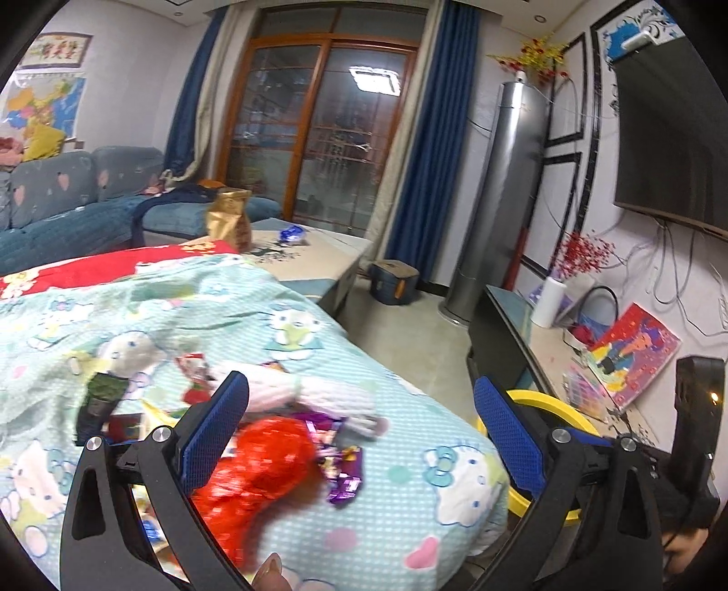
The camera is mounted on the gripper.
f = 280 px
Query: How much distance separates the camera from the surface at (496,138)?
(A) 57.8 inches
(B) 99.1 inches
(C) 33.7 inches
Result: A
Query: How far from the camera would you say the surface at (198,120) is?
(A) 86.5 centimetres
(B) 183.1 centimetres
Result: B
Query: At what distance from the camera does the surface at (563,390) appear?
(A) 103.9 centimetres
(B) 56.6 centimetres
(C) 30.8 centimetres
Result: B
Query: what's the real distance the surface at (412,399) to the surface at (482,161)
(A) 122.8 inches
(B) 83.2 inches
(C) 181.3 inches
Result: B
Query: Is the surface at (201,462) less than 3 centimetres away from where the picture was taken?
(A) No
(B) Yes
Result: A
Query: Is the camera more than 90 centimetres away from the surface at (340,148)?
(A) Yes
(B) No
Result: A
